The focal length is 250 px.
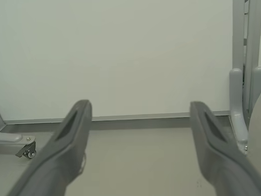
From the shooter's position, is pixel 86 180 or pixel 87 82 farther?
pixel 87 82

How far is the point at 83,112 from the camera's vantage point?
0.325 feet

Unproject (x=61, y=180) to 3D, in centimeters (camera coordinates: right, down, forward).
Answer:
(-2.2, 2.6, 7.9)

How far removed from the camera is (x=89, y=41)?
0.822 m

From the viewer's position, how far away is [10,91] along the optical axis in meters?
0.988

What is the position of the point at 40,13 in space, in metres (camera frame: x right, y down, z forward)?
(-0.297, -0.279, 0.803)

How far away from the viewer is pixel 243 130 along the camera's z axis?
0.751 m

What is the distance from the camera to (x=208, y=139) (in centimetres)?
8.8

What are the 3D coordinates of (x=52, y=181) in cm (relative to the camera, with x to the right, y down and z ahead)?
(-2.3, 2.5, 7.4)

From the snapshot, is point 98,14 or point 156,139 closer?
point 98,14

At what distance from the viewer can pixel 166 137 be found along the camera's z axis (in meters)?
0.905

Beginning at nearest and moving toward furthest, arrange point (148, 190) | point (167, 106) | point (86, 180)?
point (148, 190) < point (86, 180) < point (167, 106)

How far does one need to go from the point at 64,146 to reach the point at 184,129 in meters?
0.878

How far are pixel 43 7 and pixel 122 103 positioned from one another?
0.426 metres

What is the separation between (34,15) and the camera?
0.811m

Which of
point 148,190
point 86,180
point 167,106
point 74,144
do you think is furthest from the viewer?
point 167,106

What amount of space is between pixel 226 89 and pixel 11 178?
798 mm

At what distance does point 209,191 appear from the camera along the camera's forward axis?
2.211 feet

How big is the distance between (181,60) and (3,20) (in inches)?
24.49

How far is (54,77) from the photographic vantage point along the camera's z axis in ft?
3.011

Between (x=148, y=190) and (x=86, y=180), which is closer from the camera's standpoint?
(x=148, y=190)

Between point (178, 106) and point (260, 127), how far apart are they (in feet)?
1.362

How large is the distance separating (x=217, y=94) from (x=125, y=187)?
42.1cm
